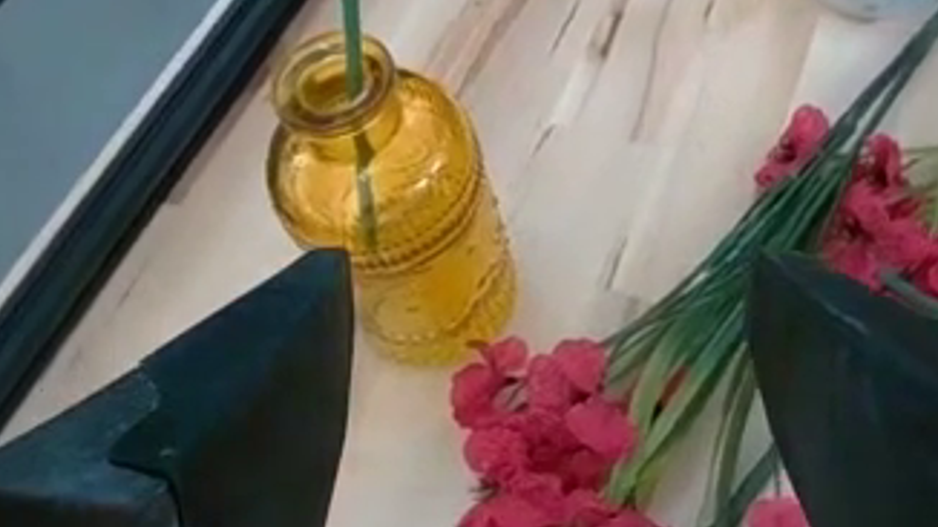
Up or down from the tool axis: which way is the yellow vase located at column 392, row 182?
Shift down.
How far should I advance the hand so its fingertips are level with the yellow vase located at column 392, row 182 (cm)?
I'd say 14.6 cm.
